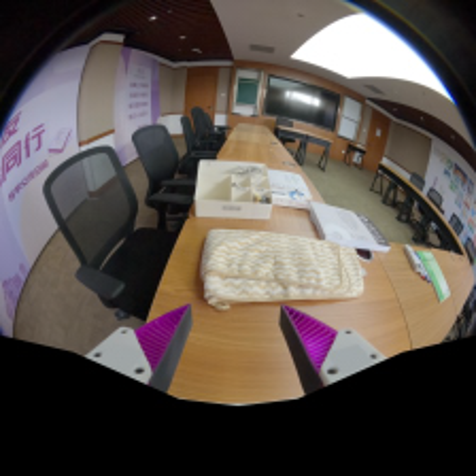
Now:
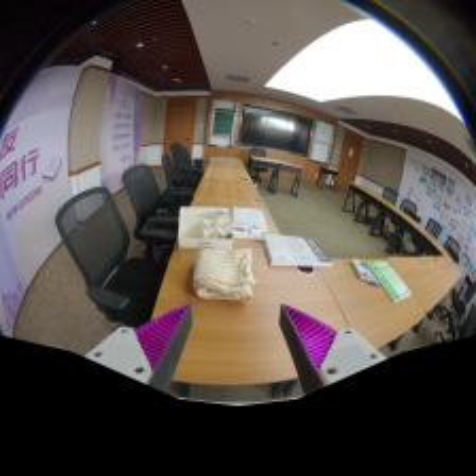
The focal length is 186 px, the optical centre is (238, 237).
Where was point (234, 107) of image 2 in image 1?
[259, 77]
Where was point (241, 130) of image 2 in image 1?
[266, 101]
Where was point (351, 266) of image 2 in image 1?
[405, 254]
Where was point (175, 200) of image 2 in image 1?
[195, 164]
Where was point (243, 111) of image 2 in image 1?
[268, 82]
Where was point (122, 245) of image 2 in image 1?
[128, 213]
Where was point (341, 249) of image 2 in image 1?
hidden
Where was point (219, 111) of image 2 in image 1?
[243, 81]
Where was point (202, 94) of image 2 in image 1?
[224, 64]
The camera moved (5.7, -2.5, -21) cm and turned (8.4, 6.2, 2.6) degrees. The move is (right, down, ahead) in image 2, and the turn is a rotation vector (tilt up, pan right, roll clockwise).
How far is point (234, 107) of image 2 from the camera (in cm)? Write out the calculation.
Match in image 1: (259, 77)
Lens distortion: too large to triangulate
Estimated depth: about 449.0 cm
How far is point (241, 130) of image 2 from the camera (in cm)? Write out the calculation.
Match in image 1: (266, 101)
Lens distortion: too large to triangulate
Estimated depth: about 491.4 cm
